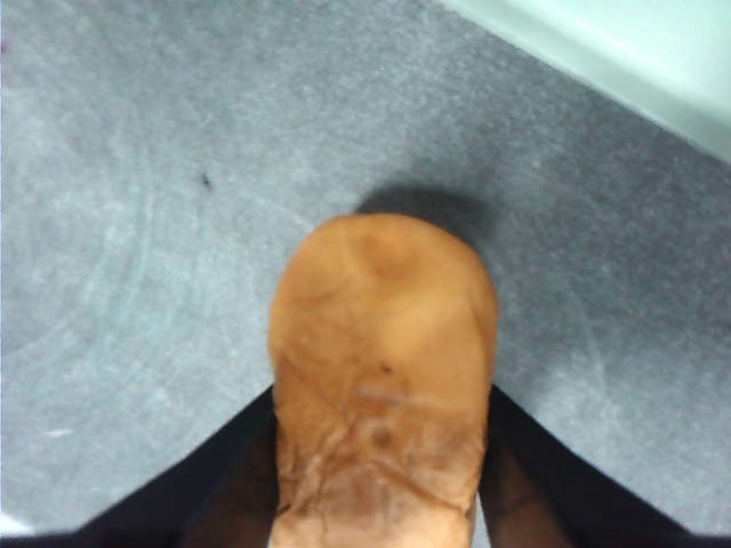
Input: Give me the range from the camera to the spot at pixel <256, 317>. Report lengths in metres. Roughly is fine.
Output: Approximately 0.15 metres.
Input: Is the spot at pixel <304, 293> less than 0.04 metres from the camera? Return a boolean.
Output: False
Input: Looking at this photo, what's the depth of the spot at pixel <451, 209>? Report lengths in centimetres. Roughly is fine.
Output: Approximately 14 centimetres.
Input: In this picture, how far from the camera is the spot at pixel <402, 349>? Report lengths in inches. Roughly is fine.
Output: Approximately 4 inches.
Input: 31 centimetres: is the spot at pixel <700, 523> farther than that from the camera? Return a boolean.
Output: False
